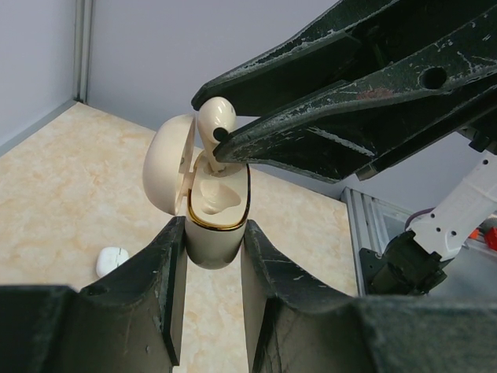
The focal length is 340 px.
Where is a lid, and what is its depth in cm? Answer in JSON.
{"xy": [166, 171], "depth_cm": 11.7}
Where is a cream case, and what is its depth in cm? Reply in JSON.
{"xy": [215, 186], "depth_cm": 12.7}
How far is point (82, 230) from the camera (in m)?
0.554
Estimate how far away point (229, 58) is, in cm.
76.1
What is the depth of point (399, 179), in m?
0.838
